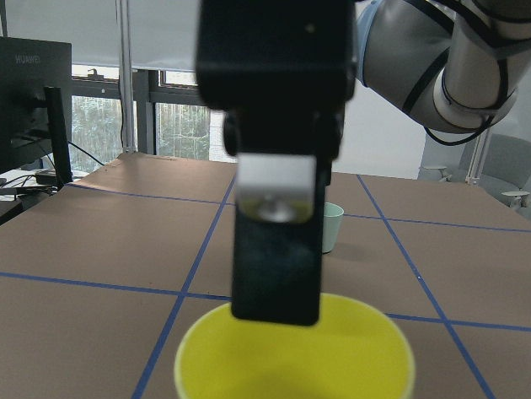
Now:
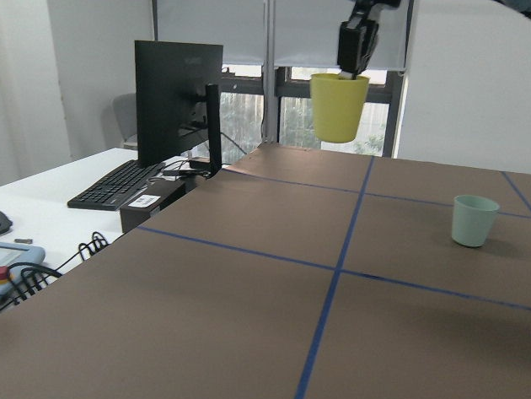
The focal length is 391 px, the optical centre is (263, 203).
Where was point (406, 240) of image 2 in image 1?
hidden
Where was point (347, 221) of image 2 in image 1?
[202, 236]
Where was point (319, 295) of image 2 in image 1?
[154, 328]
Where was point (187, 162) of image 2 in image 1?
[33, 177]
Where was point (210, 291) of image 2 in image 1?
[17, 340]
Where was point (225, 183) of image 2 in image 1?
[69, 201]
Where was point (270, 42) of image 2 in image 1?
[125, 44]
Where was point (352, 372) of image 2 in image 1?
out of view
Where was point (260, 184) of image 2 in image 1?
[112, 199]
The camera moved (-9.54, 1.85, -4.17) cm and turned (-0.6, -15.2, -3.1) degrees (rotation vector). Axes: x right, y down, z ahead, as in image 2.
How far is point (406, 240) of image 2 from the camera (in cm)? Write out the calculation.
In image 1: hidden, so can't triangulate
Estimated depth ≈ 76.9 cm
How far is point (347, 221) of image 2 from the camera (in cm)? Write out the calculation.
In image 1: (202, 236)
Lens distortion: small
Without the rotation = (202, 236) rotated by (0.6, 15.2, 3.1) degrees = (305, 231)
Disparity in x = 305 − 347 = -42 px
Pixels from centre = 305 − 263 = 42 px
Depth = (focal length × move right − pixels from centre × move ahead) / disparity = (391 × (-9.54) − 42 × (-4.17)) / (-42) = (-3730.14 − (-175.14)) / (-42) = -3555 / (-42) = 84.6 cm
